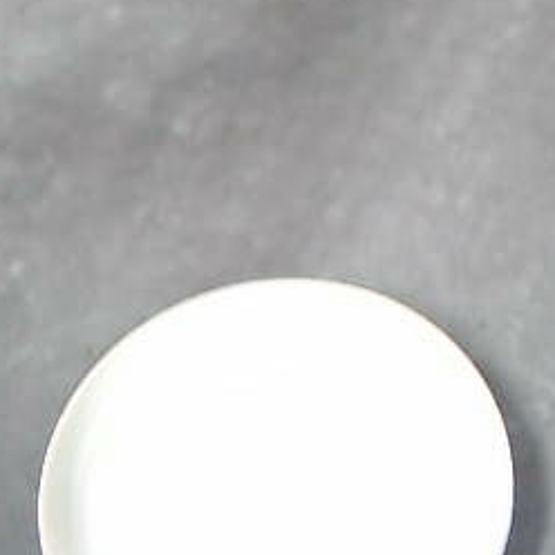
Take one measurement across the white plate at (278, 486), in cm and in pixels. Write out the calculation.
Physical span ~ 20.5 cm
Edge pixels: (39, 500), (511, 500)
Apparent span = 511 - 39 = 472 px
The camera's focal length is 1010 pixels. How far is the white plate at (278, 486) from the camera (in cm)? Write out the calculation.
Distance = focal length * physical span / apparent span = 1010 * 20.5 / 472 = 43.9 cm
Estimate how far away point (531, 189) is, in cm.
53.8
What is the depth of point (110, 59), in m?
0.676
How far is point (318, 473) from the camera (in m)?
0.459
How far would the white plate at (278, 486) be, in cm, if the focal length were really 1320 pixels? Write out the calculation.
Distance = focal length * physical span / apparent span = 1320 * 20.5 / 472 = 57.3 cm
